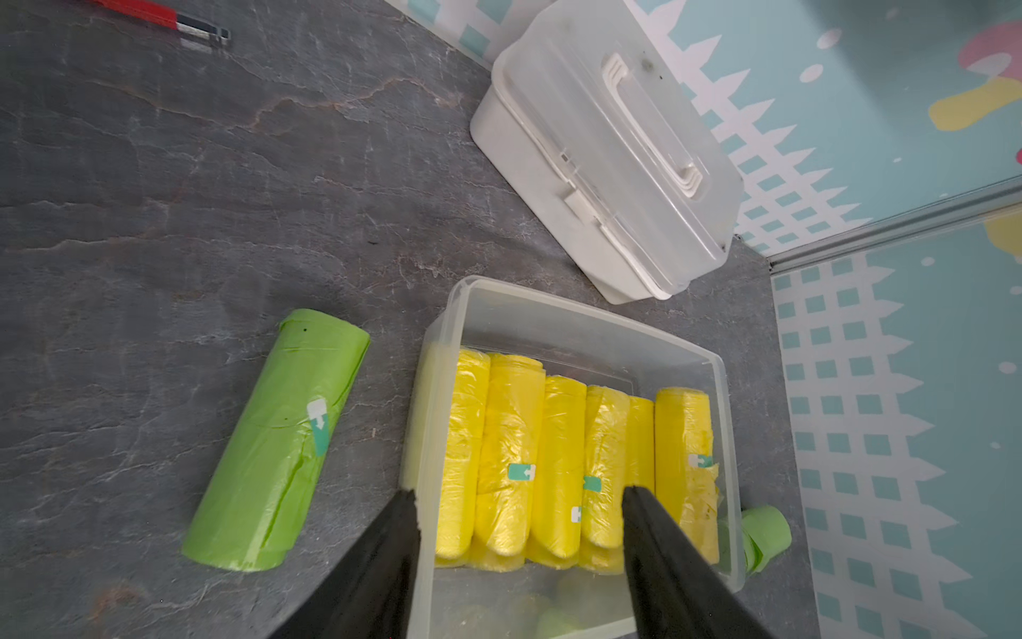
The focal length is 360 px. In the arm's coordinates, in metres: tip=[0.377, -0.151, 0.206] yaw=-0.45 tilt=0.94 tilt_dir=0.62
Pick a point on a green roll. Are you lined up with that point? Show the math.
Green roll: at (253, 509)
Going straight down, the gripper lands at: (363, 466)
Error right in the picture ≈ -0.059 m
Error up in the picture ≈ -0.014 m
Picture right, in the arm's axes = (cos(yaw), sin(yaw)) = (cos(-0.45), sin(-0.45)) = (0.900, -0.435)
Picture up, in the arm's axes = (-sin(yaw), cos(yaw)) = (0.435, 0.900)
Move = error right * picture right + error up * picture up = -0.059 * (0.900, -0.435) + (-0.014) * (0.435, 0.900) = (-0.059, 0.013) m
Goal = tip + move = (0.377, -0.151) + (-0.059, 0.013) = (0.318, -0.138) m
Distance to move = sqrt((-0.059)^2 + 0.013^2) = 0.060 m
Lined up (within 0.02 m)? 0.060 >= 0.02, so no
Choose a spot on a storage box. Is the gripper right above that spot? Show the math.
Storage box: at (594, 347)
Going straight down, the gripper lands at: (363, 466)
Error right in the picture ≈ 0.193 m
Error up in the picture ≈ 0.094 m
Picture right, in the arm's axes = (cos(yaw), sin(yaw)) = (cos(-0.45), sin(-0.45)) = (0.900, -0.435)
Picture up, in the arm's axes = (-sin(yaw), cos(yaw)) = (0.435, 0.900)
Move = error right * picture right + error up * picture up = 0.193 * (0.900, -0.435) + 0.094 * (0.435, 0.900) = (0.215, 0.001) m
Goal = tip + move = (0.377, -0.151) + (0.215, 0.001) = (0.592, -0.150) m
Distance to move = sqrt(0.215^2 + 0.001^2) = 0.215 m
Lined up (within 0.02 m)? 0.215 >= 0.02, so no
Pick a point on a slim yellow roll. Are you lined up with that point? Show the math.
Slim yellow roll: at (516, 376)
Going straight down, the gripper lands at: (363, 466)
Error right in the picture ≈ 0.092 m
Error up in the picture ≈ 0.059 m
Picture right, in the arm's axes = (cos(yaw), sin(yaw)) = (cos(-0.45), sin(-0.45)) = (0.900, -0.435)
Picture up, in the arm's axes = (-sin(yaw), cos(yaw)) = (0.435, 0.900)
Move = error right * picture right + error up * picture up = 0.092 * (0.900, -0.435) + 0.059 * (0.435, 0.900) = (0.108, 0.013) m
Goal = tip + move = (0.377, -0.151) + (0.108, 0.013) = (0.485, -0.138) m
Distance to move = sqrt(0.108^2 + 0.013^2) = 0.109 m
Lined up (within 0.02 m)? 0.109 >= 0.02, so no
